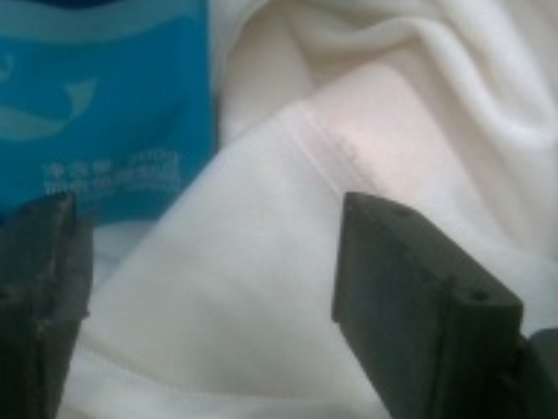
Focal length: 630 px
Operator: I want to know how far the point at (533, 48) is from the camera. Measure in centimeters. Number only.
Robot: 15.9
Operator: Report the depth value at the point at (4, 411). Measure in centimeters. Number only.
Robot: 6.7
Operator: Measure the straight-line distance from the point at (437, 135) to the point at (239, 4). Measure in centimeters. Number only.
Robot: 5.6
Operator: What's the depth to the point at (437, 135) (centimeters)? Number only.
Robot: 15.7
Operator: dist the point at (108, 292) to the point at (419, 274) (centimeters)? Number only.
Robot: 7.8
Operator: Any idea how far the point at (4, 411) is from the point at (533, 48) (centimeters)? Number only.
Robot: 14.1
